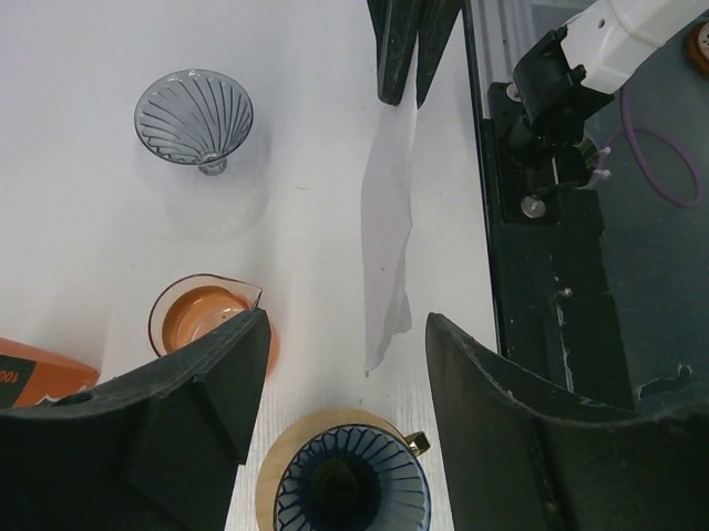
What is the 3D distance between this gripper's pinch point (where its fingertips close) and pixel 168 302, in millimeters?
215

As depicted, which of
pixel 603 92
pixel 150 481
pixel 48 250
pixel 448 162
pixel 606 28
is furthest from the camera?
pixel 448 162

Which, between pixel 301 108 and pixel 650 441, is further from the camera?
pixel 301 108

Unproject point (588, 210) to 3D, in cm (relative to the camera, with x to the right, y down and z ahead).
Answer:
(27.5, -7.1, 51.6)

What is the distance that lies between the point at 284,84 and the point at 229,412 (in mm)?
505

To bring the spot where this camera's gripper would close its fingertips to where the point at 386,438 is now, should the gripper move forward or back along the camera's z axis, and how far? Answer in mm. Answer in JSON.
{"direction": "forward", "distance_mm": 127}

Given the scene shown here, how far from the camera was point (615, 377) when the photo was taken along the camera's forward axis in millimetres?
452

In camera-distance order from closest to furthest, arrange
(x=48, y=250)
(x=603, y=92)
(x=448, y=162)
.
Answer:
(x=603, y=92), (x=48, y=250), (x=448, y=162)

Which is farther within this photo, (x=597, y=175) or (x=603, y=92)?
(x=597, y=175)

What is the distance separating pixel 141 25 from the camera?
0.54m

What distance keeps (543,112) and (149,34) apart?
0.48m

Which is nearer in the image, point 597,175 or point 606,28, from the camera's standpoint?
point 606,28

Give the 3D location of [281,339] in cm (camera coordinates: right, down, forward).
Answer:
(-7.7, 6.9, 43.3)

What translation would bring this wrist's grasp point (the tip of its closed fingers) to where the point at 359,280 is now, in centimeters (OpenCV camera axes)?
(0.5, -0.5, 31.1)

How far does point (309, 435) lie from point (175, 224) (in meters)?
0.27

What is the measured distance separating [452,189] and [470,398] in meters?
0.45

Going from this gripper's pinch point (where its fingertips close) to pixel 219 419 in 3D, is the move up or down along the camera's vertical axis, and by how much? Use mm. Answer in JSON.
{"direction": "down", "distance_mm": 18}

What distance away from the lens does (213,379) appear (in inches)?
3.69

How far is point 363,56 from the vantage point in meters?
0.56

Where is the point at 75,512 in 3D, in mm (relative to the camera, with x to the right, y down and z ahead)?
(-37, 31, 55)

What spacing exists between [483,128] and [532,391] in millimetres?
515

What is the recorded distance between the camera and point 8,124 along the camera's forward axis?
1.567ft

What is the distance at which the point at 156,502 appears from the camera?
0.07 meters

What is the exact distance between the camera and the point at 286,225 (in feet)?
1.55

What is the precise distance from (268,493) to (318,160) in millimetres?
347

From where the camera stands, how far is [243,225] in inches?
18.41

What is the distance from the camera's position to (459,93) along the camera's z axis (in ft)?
1.82
